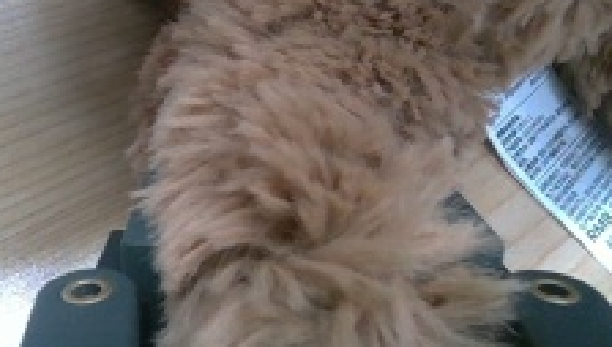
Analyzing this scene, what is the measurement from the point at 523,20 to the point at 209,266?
5.5 cm

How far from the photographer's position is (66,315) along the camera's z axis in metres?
0.07

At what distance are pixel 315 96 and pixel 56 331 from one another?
0.04 m

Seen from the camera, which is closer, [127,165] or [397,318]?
[397,318]

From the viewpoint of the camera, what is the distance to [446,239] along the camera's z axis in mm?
71

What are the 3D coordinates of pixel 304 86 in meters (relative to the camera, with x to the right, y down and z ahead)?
(0.000, -0.011, 0.077)

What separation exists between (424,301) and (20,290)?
7.5cm

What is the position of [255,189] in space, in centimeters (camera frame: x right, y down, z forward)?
(-0.6, 0.2, 6.9)

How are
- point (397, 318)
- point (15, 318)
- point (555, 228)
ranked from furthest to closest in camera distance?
1. point (555, 228)
2. point (15, 318)
3. point (397, 318)

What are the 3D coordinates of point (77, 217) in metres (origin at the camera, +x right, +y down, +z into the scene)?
(-0.045, 0.009, 0.113)

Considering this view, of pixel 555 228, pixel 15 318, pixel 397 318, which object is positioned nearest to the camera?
pixel 397 318

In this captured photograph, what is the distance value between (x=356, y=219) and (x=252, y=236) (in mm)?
12

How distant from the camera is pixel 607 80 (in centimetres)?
15.0

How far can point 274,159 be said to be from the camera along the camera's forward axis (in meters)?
0.07

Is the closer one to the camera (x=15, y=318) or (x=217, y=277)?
(x=217, y=277)

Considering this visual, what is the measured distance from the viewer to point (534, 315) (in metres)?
0.07

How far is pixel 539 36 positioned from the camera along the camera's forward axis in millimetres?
88

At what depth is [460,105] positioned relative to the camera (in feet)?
0.28

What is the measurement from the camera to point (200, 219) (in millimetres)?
68

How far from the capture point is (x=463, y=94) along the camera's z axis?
8.7 centimetres

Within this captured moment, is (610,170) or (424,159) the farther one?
(610,170)

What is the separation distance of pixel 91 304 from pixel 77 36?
8.0 cm
